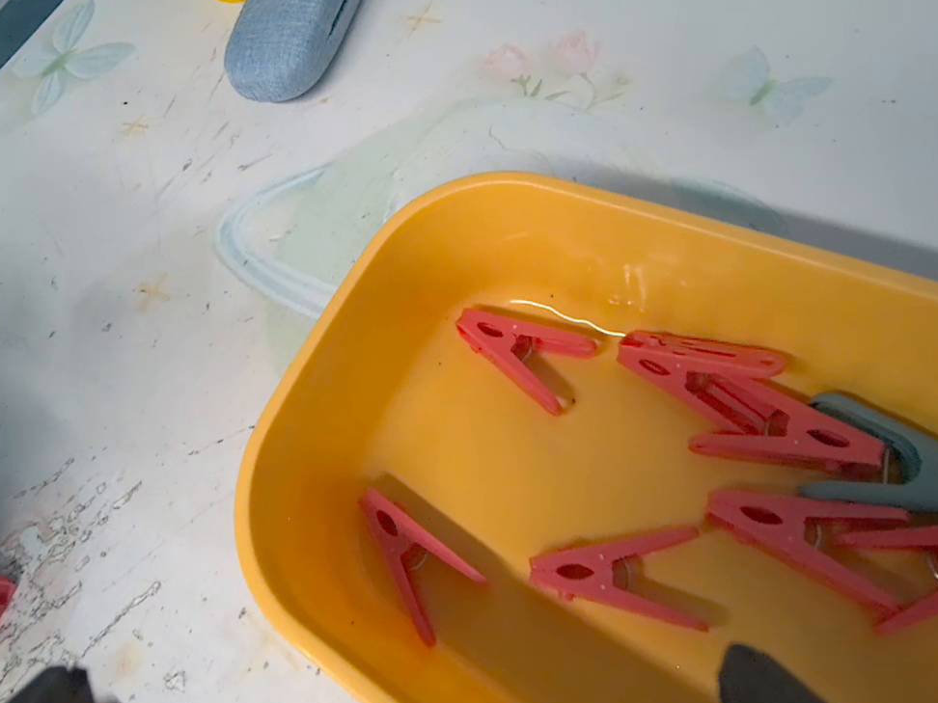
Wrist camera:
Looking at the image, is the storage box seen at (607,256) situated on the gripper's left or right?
Right.

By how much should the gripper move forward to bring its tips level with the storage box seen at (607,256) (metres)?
~0.164 metres.

